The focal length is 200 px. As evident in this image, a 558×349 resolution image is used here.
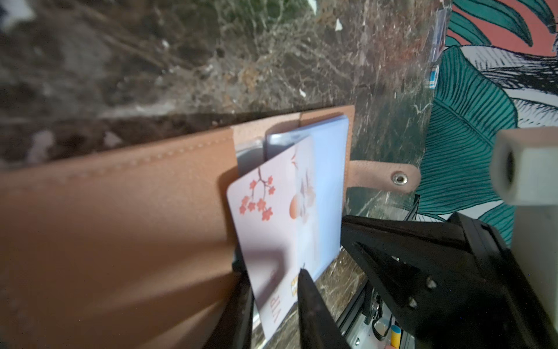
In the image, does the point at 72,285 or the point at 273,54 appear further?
the point at 273,54

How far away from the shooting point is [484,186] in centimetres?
46.4

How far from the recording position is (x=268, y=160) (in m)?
0.084

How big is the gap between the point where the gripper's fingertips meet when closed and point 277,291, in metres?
0.008

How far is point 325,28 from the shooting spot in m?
0.109

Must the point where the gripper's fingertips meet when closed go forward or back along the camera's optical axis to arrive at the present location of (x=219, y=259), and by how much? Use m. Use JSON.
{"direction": "back", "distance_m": 0.020}

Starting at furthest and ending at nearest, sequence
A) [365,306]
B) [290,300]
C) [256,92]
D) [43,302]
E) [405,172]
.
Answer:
1. [365,306]
2. [405,172]
3. [290,300]
4. [256,92]
5. [43,302]

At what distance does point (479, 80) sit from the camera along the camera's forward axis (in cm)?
44.3

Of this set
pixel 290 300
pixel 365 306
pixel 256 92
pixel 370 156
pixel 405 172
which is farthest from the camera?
pixel 365 306

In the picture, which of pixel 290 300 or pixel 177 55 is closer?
pixel 177 55

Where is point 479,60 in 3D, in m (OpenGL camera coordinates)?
(0.465, 0.226, -0.439)

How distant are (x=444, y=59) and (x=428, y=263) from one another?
1.891ft

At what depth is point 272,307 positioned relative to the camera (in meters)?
0.096

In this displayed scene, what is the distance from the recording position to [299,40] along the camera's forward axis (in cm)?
9.6

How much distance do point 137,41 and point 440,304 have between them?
186mm

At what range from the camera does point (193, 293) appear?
0.230 ft

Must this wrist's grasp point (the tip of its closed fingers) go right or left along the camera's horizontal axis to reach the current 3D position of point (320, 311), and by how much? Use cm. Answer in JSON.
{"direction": "right", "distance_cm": 1.7}

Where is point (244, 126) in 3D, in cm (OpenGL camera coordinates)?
(-1.1, 1.5, -7.5)

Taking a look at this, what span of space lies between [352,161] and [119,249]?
14.8 centimetres

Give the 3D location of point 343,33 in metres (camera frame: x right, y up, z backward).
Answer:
(0.045, 0.080, -0.123)

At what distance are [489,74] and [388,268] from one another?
1.787ft

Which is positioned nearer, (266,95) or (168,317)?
(168,317)

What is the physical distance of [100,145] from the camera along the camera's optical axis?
0.050 m

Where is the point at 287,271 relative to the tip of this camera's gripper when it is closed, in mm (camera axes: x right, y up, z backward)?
(8, 2, -6)

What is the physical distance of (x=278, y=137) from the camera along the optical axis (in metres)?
0.086

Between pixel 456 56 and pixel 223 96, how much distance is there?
2.104 ft

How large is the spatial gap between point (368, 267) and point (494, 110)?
54.1 centimetres
